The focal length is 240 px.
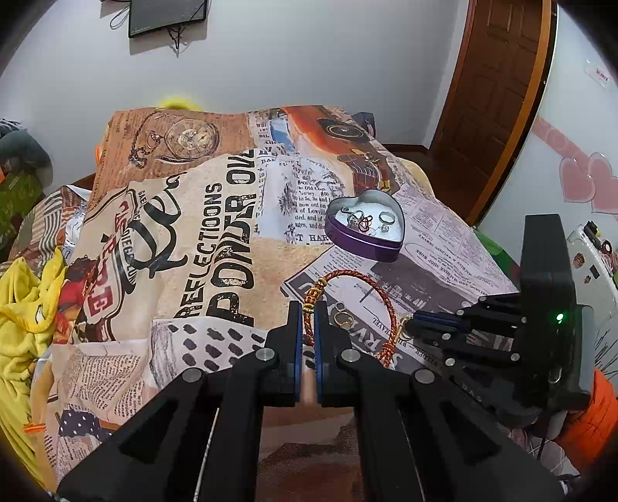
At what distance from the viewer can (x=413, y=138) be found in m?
1.858

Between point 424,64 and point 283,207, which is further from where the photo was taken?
point 424,64

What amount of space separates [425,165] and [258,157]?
6.347 feet

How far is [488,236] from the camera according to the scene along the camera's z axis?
1062 mm

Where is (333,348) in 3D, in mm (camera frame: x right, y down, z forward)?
(9, 39, 87)

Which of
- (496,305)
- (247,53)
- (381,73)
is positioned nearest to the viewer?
(496,305)

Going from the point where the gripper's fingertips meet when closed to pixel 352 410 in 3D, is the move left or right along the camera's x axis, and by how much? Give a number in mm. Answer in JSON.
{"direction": "right", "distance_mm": 28}

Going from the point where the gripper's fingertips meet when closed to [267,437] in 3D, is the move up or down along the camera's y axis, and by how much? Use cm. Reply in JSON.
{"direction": "down", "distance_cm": 7.7}

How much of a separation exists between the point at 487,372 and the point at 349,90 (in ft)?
5.422

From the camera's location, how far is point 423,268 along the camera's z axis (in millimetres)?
265

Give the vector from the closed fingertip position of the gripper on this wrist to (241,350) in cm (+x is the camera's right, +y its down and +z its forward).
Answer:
(-5.0, 4.0, 2.8)

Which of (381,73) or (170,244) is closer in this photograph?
(170,244)

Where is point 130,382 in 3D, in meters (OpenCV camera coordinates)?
(-0.125, 0.094, 0.110)

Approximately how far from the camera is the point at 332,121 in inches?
25.24

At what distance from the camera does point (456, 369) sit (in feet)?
0.399

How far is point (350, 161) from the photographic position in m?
0.476

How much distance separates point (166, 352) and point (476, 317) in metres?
0.237

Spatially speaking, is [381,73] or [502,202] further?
[381,73]

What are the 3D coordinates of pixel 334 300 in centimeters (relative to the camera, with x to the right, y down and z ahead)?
(2.4, 5.1, 22.9)

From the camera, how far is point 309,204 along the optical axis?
0.312 meters

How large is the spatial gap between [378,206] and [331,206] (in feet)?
0.220

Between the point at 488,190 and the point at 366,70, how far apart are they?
1.069m

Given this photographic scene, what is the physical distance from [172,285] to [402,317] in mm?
218

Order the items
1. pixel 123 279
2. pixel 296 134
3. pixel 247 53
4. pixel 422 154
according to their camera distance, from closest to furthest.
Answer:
pixel 123 279, pixel 296 134, pixel 247 53, pixel 422 154

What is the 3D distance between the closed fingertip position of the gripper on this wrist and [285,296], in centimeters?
9.6

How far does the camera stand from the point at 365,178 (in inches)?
15.23

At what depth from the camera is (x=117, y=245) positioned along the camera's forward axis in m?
0.214
